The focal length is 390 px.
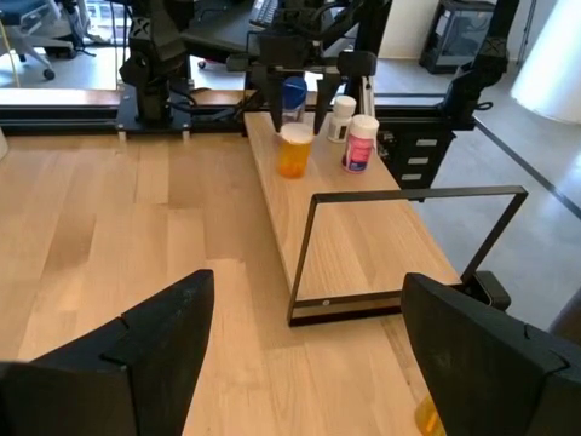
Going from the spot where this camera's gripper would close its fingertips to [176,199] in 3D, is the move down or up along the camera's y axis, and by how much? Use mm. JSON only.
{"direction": "up", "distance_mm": 48}

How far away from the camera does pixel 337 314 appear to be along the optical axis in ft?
1.49

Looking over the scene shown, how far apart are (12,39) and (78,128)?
123.40 inches

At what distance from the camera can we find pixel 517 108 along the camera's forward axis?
3517 mm

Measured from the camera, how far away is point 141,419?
0.06 m

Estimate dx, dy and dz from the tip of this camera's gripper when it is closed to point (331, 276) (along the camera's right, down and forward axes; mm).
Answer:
(40, 47, 335)

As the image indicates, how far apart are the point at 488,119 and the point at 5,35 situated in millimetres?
3838

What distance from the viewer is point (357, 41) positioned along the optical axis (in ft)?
2.24

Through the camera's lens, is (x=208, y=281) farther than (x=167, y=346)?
Yes

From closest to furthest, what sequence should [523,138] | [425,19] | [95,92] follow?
1. [95,92]
2. [523,138]
3. [425,19]

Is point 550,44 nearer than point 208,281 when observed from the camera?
No

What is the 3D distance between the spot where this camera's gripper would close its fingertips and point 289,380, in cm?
31.7

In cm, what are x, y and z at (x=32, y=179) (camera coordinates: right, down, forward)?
(-39.5, -5.8, 57.8)

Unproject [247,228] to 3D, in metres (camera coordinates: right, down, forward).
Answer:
(-0.062, 0.015, 0.555)

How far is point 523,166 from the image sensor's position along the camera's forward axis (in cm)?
261.6

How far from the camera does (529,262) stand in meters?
1.95

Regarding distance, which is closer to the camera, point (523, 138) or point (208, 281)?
point (208, 281)

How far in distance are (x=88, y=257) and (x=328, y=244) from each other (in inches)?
11.79

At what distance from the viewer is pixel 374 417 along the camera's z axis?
376 mm

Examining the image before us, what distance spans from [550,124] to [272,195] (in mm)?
3614

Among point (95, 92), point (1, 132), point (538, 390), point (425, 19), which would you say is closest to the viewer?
point (538, 390)

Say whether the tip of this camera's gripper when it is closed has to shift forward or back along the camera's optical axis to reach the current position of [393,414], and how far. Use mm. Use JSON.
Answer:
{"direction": "forward", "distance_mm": 271}

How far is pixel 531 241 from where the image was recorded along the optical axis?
6.812ft

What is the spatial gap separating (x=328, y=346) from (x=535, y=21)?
4604 mm

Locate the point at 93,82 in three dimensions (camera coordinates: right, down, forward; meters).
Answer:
(-1.516, -1.039, 2.942)

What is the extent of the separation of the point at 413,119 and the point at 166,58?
50.2 centimetres

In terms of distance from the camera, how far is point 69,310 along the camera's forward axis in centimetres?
41.8
